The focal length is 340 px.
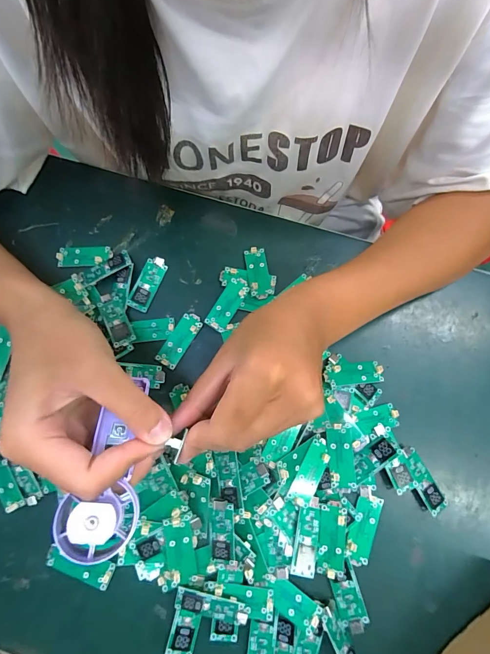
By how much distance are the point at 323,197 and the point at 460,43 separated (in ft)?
0.493

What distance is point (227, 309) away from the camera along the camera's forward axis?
0.300m

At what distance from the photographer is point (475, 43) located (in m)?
0.196

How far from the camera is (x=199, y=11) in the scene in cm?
18.1

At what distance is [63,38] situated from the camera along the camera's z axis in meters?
0.184

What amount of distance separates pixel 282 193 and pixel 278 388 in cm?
22.7

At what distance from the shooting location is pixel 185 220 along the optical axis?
0.329 m

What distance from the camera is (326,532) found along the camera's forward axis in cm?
25.3

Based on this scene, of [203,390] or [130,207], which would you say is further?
[130,207]

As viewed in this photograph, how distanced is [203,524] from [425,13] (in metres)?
0.352

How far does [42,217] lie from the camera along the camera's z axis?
330 mm

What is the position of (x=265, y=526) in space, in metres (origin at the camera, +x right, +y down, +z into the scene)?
(0.016, 0.153, 0.259)

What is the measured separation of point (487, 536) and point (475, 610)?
0.166 feet

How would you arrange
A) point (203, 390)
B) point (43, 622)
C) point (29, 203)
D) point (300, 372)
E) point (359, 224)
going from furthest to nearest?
point (359, 224)
point (29, 203)
point (43, 622)
point (203, 390)
point (300, 372)

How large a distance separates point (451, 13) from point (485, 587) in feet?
1.246

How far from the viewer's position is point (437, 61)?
0.210 metres

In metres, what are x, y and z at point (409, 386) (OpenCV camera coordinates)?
(0.141, 0.051, 0.288)

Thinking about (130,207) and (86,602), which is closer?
(86,602)

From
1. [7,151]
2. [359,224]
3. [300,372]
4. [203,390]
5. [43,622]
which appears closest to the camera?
[300,372]

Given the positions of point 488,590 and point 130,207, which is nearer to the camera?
point 488,590

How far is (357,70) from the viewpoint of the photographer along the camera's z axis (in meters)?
0.214

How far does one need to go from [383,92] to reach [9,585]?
445mm

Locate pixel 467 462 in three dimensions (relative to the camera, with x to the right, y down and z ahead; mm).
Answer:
(182, 110, 275)
